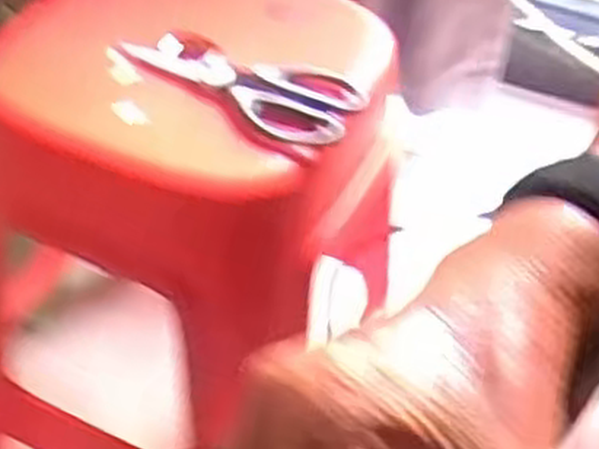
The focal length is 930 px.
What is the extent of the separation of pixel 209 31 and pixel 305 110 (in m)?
0.19

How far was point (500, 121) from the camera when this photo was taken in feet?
4.70

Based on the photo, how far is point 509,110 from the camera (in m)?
1.42

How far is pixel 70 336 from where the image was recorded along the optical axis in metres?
1.07

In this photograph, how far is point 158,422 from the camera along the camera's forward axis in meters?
1.10

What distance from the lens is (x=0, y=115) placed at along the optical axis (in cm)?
65.2

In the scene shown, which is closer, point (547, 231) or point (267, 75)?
point (547, 231)

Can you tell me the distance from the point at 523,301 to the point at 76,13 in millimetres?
606

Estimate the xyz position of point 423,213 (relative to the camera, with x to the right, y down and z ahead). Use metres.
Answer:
(0.195, -0.018, 1.484)

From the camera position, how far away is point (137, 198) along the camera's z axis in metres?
0.62

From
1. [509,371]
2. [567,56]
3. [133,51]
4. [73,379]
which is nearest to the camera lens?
[509,371]

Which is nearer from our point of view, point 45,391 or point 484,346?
point 484,346

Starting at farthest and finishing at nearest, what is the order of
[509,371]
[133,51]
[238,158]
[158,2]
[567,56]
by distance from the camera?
[567,56] → [158,2] → [133,51] → [238,158] → [509,371]

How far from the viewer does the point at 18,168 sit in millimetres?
650

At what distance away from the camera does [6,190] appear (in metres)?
0.66

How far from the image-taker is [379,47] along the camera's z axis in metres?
0.76

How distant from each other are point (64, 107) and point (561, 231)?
46.1cm

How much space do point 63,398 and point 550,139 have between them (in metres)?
0.84

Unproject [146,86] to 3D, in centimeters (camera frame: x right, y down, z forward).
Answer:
(-11.3, -10.1, 67.6)

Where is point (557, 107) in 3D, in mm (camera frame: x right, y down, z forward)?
(391, -179, 1438)

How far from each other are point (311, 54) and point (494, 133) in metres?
0.72

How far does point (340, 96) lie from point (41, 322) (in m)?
0.56

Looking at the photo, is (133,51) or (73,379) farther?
(73,379)
